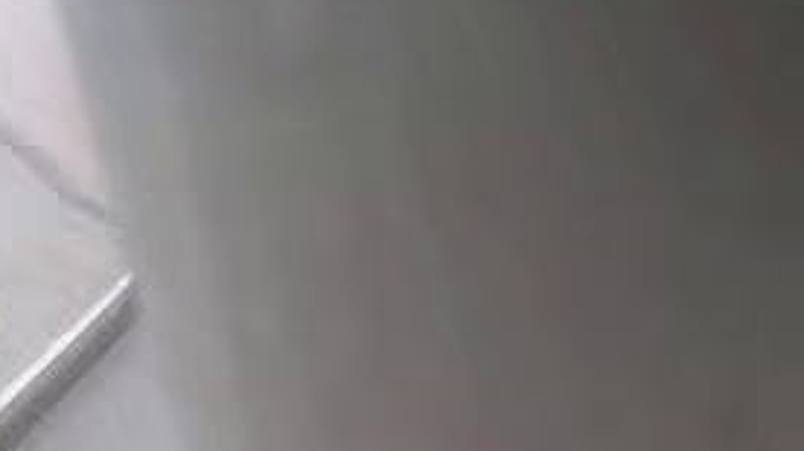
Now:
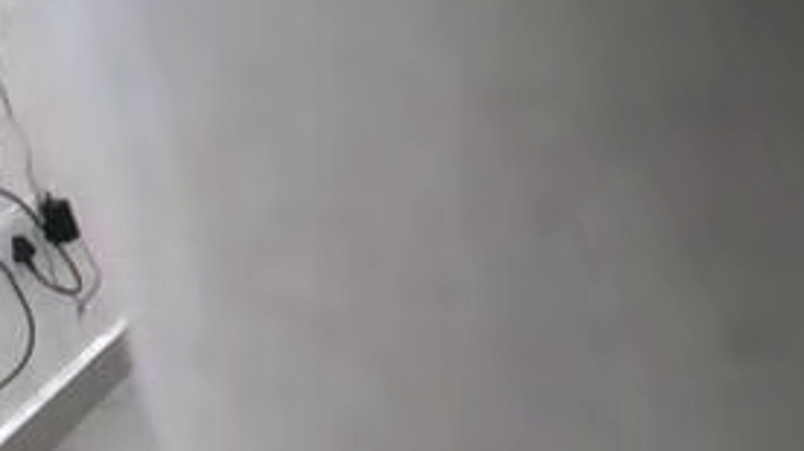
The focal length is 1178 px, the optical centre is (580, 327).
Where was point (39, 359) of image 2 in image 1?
out of view
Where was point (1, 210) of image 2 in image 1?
out of view
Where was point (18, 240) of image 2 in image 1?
out of view
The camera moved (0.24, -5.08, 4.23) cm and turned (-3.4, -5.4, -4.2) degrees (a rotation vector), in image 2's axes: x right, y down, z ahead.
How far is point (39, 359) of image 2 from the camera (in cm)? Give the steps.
In image 1: out of view, so can't triangulate
Depth by eye ≈ 144.7 cm
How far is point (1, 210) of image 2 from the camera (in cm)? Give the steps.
In image 1: out of view, so can't triangulate
Depth by eye ≈ 137.8 cm
